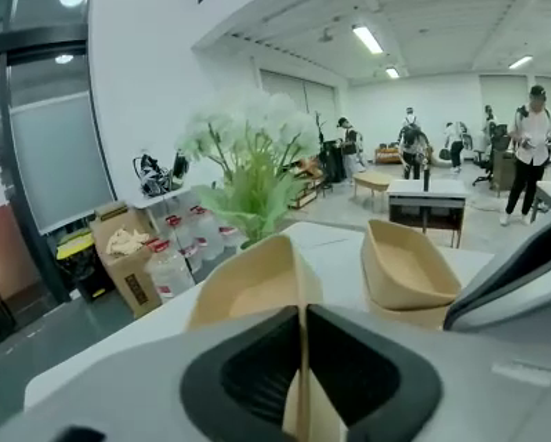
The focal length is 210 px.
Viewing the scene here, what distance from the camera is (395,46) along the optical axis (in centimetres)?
274.6

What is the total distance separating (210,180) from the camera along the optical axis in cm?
219.2

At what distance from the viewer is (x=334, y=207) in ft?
10.911

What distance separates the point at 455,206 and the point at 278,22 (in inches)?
121.30

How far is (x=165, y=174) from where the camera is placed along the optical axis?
1.773 metres

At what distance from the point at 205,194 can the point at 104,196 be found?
2494 millimetres

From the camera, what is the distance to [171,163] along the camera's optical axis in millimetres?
2216

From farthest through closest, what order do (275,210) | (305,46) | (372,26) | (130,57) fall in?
1. (305,46)
2. (372,26)
3. (130,57)
4. (275,210)

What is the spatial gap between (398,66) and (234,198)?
5705 millimetres

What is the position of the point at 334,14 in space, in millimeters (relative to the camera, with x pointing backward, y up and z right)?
(-1959, 2746, 726)

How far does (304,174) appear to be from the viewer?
12.587 ft

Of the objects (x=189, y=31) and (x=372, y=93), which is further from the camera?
(x=372, y=93)

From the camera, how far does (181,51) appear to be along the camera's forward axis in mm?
1998

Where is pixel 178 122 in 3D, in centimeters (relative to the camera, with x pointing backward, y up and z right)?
(-218.5, 112.5, -114.2)

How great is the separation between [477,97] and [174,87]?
6379mm

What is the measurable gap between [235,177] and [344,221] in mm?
2773

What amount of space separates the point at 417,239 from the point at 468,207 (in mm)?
3284

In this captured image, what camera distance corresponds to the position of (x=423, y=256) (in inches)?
11.63

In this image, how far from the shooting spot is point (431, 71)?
3.596 m

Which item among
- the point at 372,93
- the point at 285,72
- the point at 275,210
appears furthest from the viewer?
the point at 372,93

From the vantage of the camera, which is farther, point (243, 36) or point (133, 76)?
point (243, 36)

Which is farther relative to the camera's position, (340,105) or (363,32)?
(340,105)

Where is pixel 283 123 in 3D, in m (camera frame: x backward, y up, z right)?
(-0.169, 0.084, 0.006)
